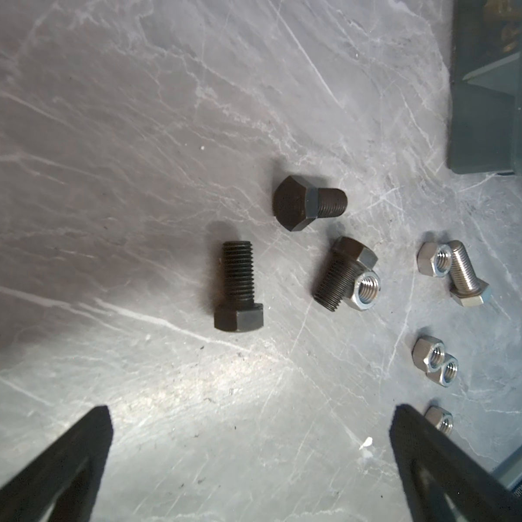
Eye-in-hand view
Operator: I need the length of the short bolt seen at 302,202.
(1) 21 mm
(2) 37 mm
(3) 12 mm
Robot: 2
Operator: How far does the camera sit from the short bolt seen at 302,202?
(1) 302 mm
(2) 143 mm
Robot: 2
